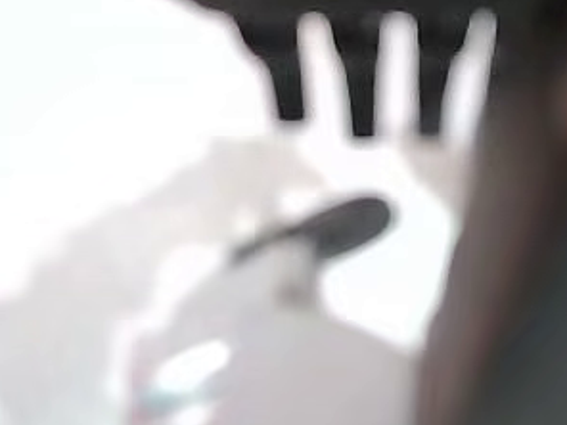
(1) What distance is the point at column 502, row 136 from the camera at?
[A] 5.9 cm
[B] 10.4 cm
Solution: A
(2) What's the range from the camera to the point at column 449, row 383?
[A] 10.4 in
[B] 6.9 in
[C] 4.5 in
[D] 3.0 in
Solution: D
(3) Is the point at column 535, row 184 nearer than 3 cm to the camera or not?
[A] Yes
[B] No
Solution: B
